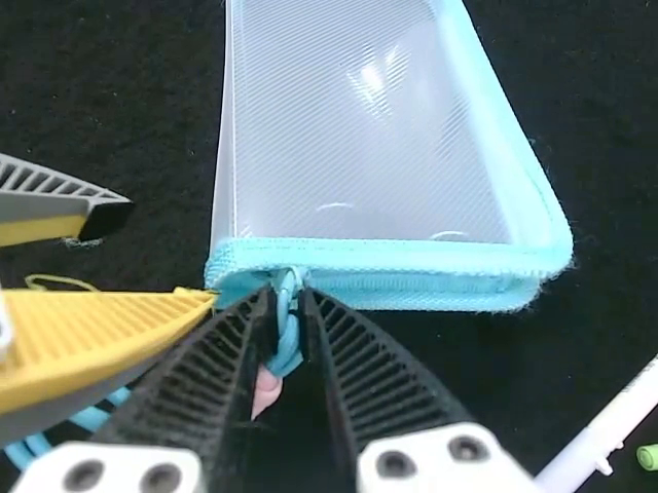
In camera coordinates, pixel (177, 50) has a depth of 25.2 cm.
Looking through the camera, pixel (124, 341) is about 10.2 cm away.
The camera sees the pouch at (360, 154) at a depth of 23.2 cm.
